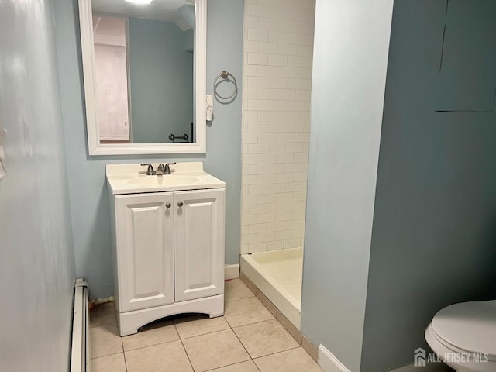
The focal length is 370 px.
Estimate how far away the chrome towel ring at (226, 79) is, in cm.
276.2
